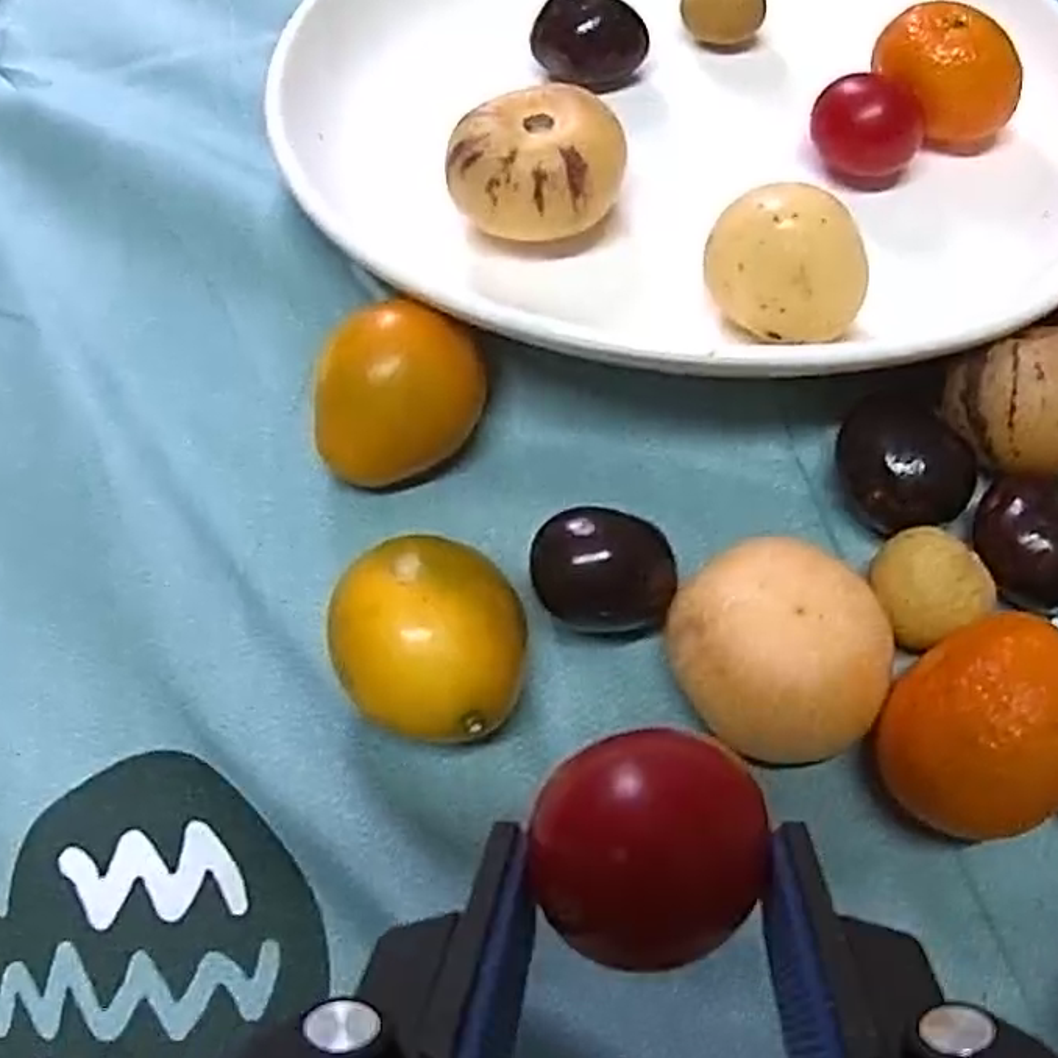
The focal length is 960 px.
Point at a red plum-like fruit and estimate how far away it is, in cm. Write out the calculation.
Pixel: (648, 844)
Edge pixels: (529, 850), (768, 850)
Size in the image = 768 - 529 = 239 px
Actual size ≈ 2.9 cm
Distance from the camera = focal length × actual size / size in the image = 960 × 2.9 / 239 = 11.6 cm
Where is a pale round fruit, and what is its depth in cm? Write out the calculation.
Pixel: (774, 649)
Edge pixels: (715, 556), (854, 746)
Size in the image = √((854 - 715)² + (746 - 556)²) = 235 px
Actual size ≈ 4.5 cm
Distance from the camera = focal length × actual size / size in the image = 960 × 4.5 / 235 = 18.4 cm
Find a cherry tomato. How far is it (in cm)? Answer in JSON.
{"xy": [863, 127], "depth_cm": 23.1}
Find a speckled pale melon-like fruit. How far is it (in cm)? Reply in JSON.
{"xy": [534, 164], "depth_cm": 20.6}
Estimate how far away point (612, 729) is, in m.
0.194
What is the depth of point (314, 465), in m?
0.216
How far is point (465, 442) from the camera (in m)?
0.221
